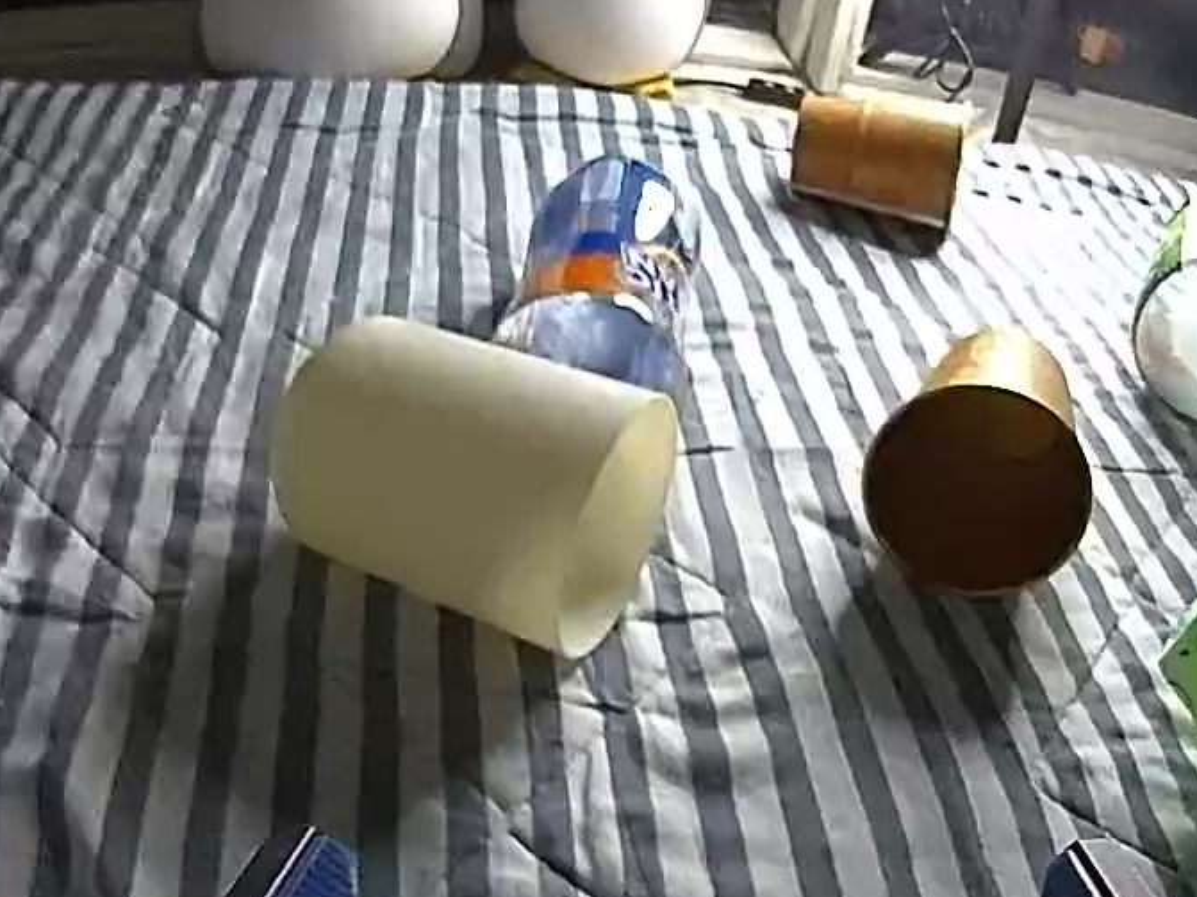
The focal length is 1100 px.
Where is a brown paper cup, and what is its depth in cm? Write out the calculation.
Pixel: (974, 480)
Endpoints: (863, 496), (1077, 439)
Size in the image = √((1077 - 863)² + (496 - 439)²) = 221 px
Real size ≈ 7.0 cm
Depth = focal length · real size / size in the image = 1100 · 7.0 / 221 = 34.8 cm
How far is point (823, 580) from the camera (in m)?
0.345
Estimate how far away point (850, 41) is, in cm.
72.4
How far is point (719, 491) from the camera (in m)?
0.370
